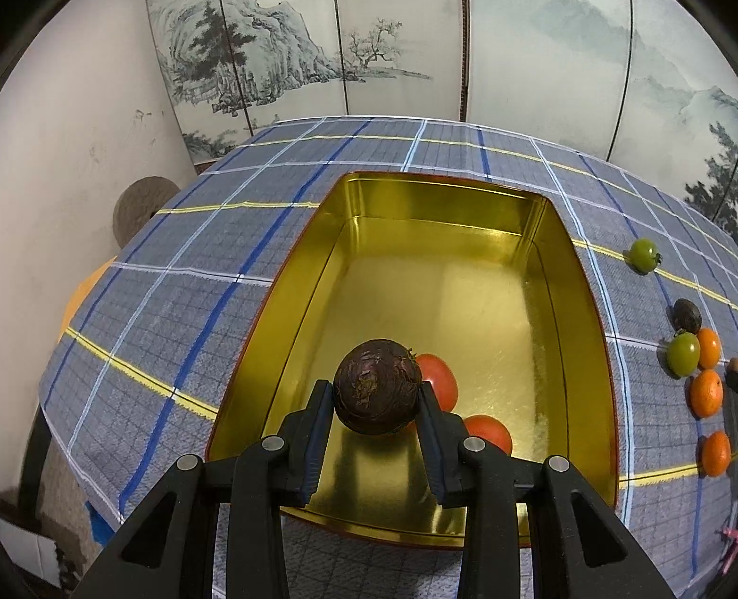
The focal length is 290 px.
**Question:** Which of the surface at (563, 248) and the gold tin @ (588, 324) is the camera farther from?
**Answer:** surface at (563, 248)

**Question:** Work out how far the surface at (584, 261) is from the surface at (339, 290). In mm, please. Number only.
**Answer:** 225

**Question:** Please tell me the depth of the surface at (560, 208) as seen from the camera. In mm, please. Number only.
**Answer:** 272

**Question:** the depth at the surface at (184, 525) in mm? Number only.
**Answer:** 39

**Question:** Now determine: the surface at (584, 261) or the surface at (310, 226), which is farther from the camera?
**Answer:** surface at (584, 261)

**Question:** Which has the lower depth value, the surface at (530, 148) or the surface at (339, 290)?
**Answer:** surface at (339, 290)

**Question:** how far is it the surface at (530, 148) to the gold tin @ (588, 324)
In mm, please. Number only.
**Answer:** 412

